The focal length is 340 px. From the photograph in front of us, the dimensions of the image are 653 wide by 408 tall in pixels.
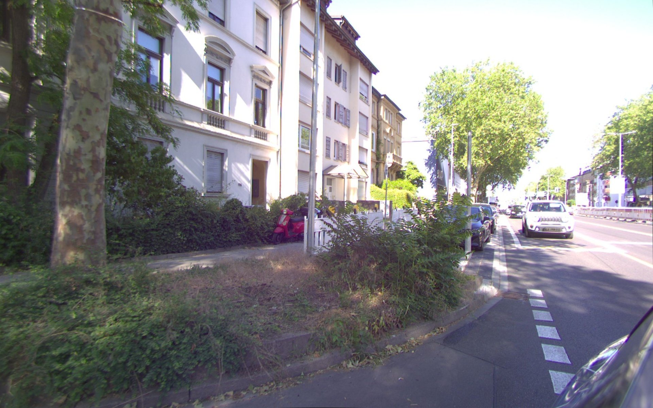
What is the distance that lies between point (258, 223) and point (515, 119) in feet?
141

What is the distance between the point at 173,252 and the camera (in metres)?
8.29

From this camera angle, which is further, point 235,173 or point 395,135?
point 395,135

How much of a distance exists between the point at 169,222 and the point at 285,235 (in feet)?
13.0

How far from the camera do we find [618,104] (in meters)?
54.7

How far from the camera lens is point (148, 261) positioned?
7645 millimetres

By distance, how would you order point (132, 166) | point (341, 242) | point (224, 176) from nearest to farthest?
1. point (341, 242)
2. point (132, 166)
3. point (224, 176)

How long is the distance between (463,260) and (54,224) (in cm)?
941

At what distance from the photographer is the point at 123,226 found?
7540 millimetres

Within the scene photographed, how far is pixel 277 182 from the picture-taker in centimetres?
1925

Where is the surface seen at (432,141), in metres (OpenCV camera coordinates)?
(19.78, -10.01, 60.46)

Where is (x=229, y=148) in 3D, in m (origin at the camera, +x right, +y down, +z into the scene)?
(-4.35, -2.35, 15.82)

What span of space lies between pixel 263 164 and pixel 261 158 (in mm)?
1162

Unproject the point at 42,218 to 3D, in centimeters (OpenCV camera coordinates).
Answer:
(-694, 43, 838)

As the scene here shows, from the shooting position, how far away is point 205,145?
14540 mm

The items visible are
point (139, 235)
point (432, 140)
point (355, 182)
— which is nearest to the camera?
point (139, 235)

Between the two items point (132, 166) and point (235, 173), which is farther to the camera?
point (235, 173)

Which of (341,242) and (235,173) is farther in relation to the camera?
(235,173)

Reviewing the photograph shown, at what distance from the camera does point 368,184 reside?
30.3m

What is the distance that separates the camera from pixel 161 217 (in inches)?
327

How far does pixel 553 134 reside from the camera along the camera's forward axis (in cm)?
4074

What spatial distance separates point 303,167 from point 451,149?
38179mm

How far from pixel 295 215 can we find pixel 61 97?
7.56 metres
